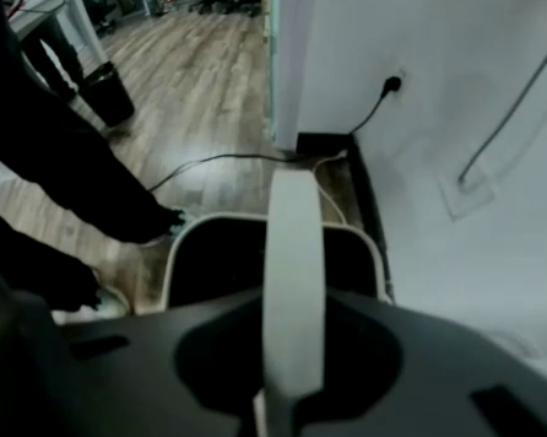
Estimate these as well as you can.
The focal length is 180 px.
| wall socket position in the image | column 394, row 82 |
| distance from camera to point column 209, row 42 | 103.6 cm. |
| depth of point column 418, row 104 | 26.1 cm. |
